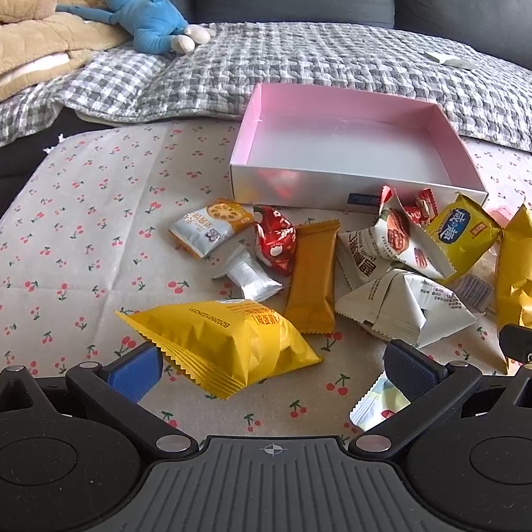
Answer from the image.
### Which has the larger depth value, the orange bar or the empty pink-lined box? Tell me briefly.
Probably the empty pink-lined box.

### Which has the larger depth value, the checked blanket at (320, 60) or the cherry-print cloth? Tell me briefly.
Probably the checked blanket.

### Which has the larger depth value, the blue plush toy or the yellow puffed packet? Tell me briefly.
Probably the blue plush toy.

